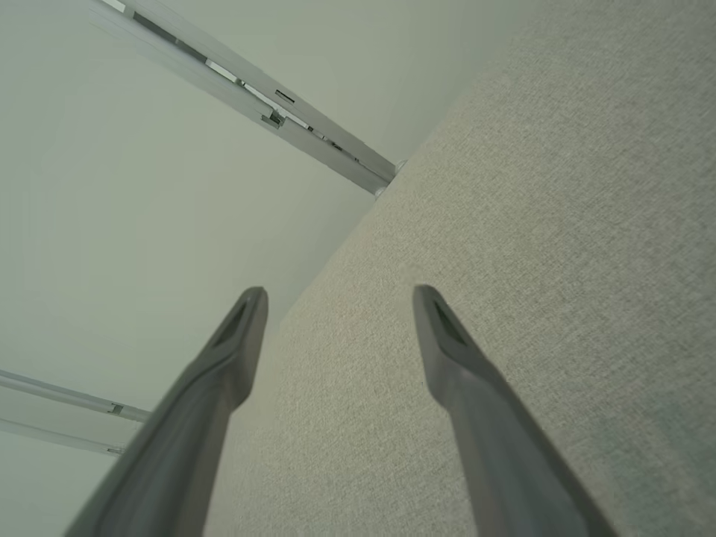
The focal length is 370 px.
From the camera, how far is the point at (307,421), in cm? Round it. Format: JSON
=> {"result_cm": 31}
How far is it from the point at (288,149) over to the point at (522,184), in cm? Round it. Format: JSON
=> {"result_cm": 50}
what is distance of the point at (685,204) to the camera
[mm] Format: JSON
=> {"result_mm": 160}
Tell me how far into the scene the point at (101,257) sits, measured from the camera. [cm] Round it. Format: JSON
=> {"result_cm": 72}
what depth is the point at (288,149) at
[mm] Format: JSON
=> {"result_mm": 653}
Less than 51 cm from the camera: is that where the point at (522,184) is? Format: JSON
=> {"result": true}
